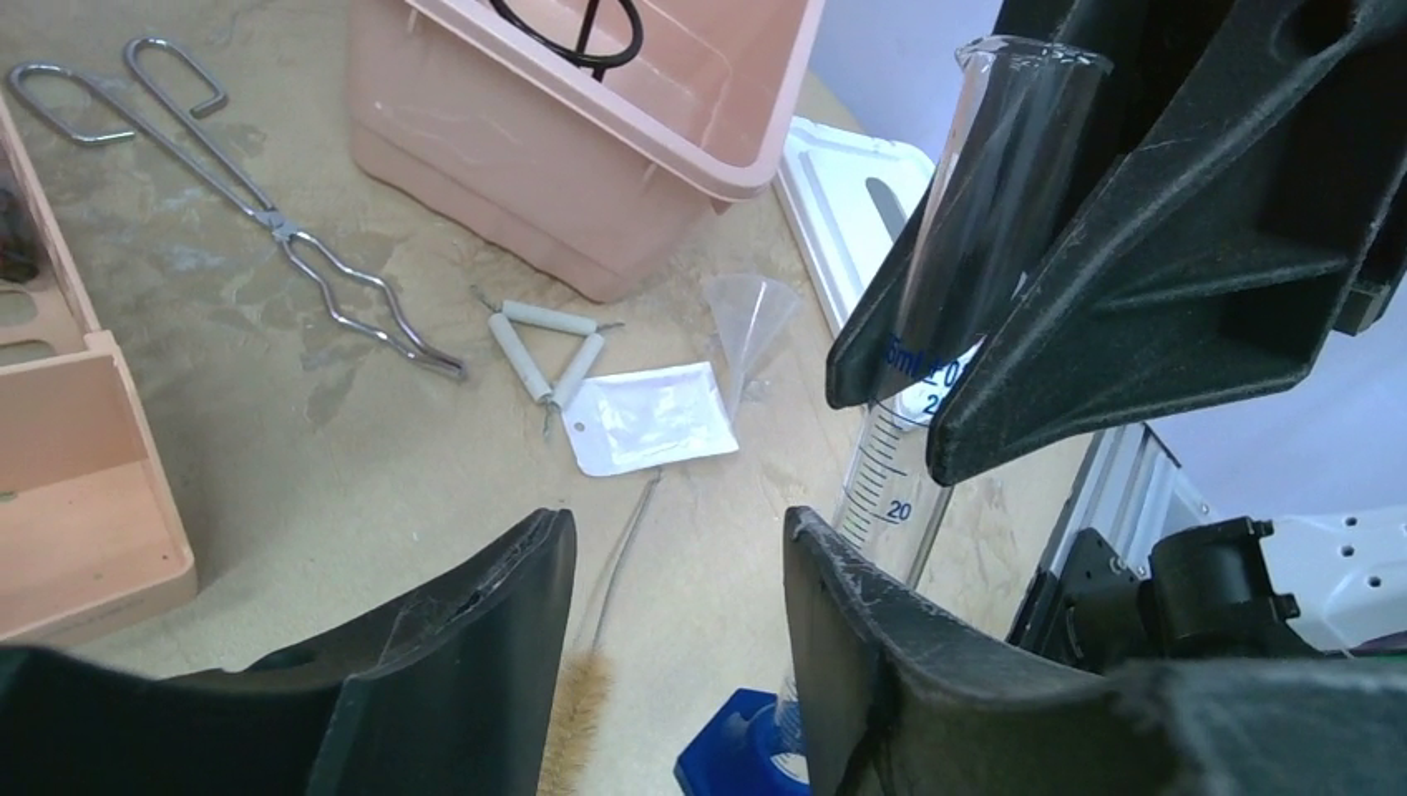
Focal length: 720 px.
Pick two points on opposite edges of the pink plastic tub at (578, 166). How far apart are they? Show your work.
Real span ≈ 22.6 cm
Edge pixels: (352, 150), (780, 150)
Span in pixels = 780 − 352 = 428 px
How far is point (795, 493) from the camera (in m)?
0.448
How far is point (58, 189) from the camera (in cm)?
30.9
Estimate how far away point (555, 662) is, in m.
0.125
